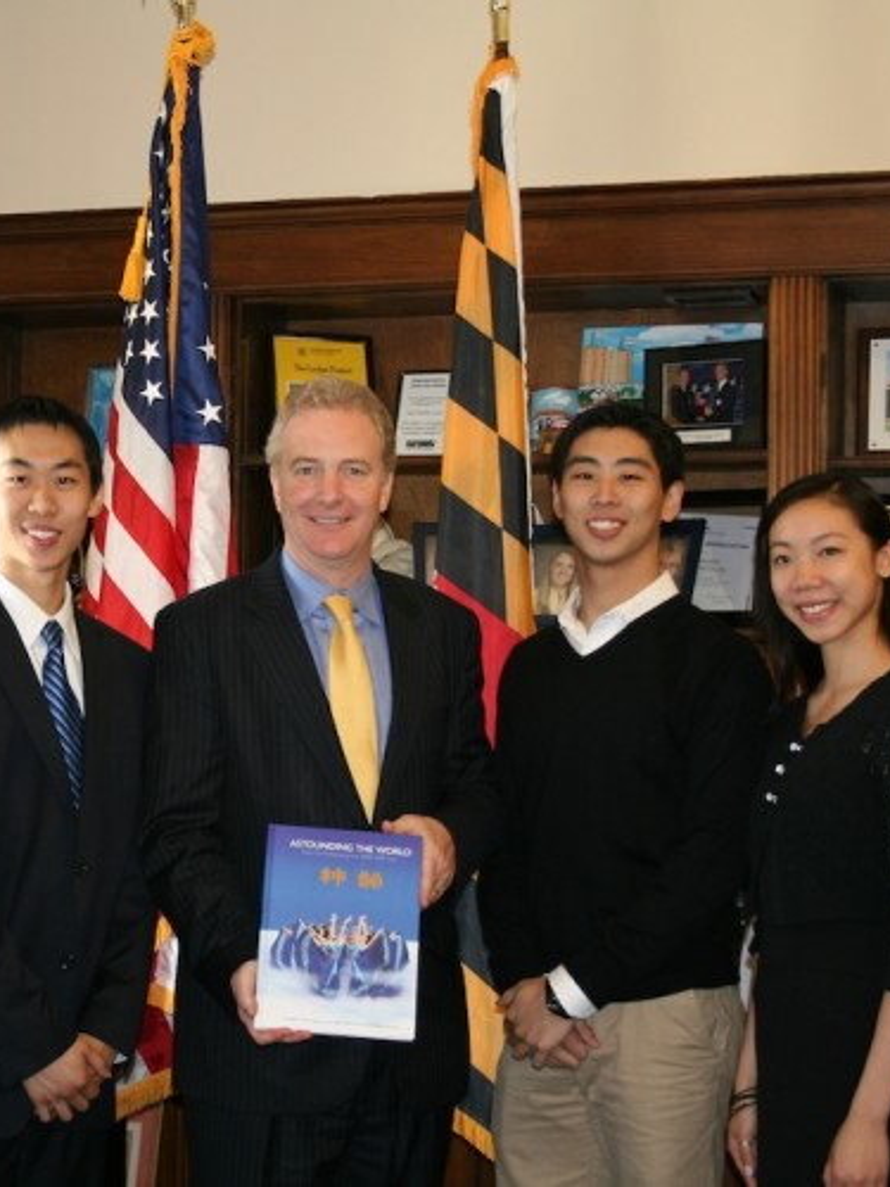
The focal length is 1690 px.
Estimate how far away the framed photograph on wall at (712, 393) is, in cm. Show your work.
Endpoints: (643, 392), (766, 392)
True size ~ 26.2 cm
Size in the image = 766 - 643 = 123 px
Distance = focal length * true size / size in the image = 1690 * 26.2 / 123 = 360.0 cm
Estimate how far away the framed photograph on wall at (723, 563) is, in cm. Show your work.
Endpoints: (738, 489), (723, 618)
True size ~ 28.0 cm
Size in the image = sqrt((738 - 723)**2 + (618 - 489)**2) = 130 px
Distance = focal length * true size / size in the image = 1690 * 28.0 / 130 = 364.0 cm
